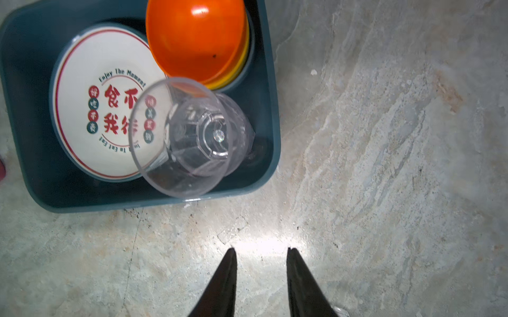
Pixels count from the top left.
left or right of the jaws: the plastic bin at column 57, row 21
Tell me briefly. My answer: left.
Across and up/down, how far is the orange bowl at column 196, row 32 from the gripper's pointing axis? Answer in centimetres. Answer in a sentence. It's 7.3 centimetres to the left and 11.5 centimetres up in the gripper's frame.
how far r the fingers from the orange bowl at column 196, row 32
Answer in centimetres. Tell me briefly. 23.3 centimetres.
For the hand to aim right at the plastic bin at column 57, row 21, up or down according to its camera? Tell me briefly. Nudge it up.
